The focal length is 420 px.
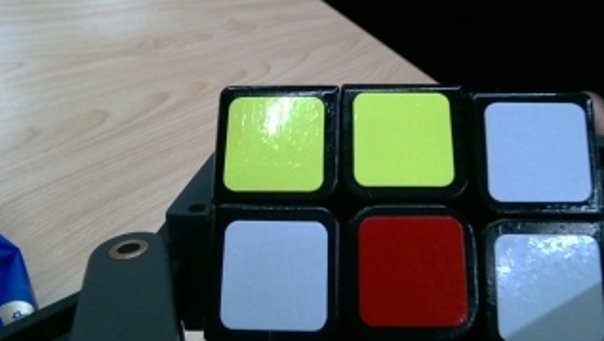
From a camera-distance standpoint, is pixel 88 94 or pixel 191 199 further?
pixel 88 94

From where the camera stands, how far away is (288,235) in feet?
0.24

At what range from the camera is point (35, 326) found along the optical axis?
0.07 metres

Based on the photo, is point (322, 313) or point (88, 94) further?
point (88, 94)

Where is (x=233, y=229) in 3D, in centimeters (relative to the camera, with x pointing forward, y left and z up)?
(7.4, 1.2, -1.0)

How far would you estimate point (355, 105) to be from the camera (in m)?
0.07

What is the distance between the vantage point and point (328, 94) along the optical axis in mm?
77

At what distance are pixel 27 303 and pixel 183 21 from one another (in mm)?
313

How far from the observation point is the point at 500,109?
71mm

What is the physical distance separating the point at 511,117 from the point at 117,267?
0.238 ft

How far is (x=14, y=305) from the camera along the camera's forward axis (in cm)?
15.4

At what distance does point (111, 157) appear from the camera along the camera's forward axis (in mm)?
260

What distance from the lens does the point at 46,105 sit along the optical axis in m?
0.27

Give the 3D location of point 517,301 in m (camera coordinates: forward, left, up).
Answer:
(0.065, -0.035, -0.022)

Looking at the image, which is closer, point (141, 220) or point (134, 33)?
point (141, 220)

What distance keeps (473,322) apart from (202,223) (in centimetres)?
5.1

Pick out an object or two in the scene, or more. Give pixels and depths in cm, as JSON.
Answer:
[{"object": "scrambled puzzle cube", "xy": [410, 221], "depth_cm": 7.0}]
